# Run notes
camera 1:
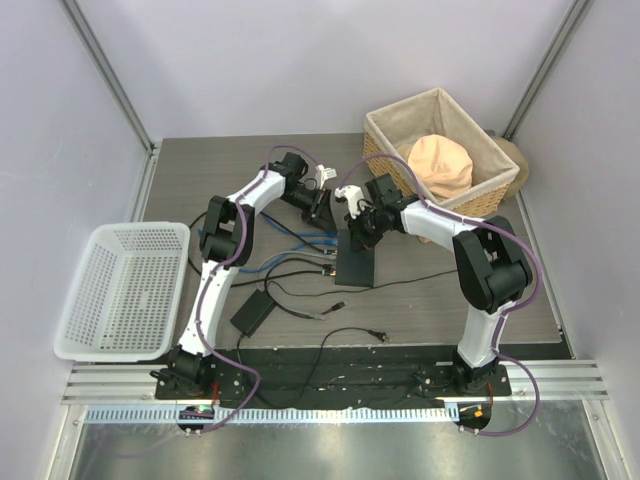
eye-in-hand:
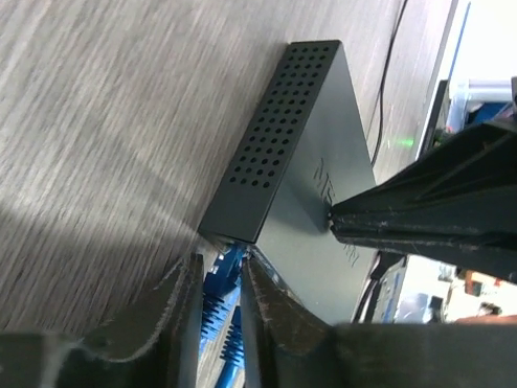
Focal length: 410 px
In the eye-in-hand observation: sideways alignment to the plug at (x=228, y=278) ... 0.004 meters right
